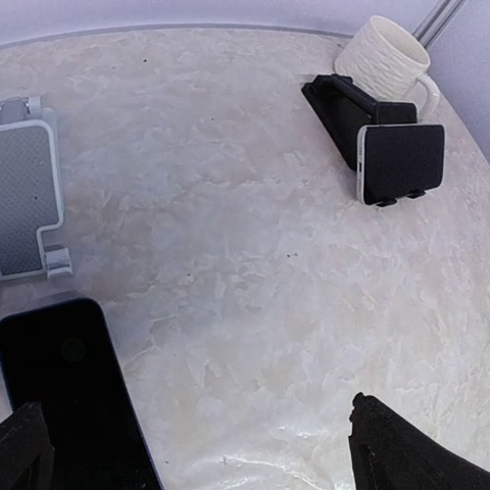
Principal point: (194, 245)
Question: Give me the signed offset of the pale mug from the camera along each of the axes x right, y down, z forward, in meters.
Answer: [0.209, -0.203, 0.322]

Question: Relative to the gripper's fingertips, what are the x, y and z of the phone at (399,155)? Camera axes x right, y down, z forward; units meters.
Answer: [0.188, -0.134, 0.196]

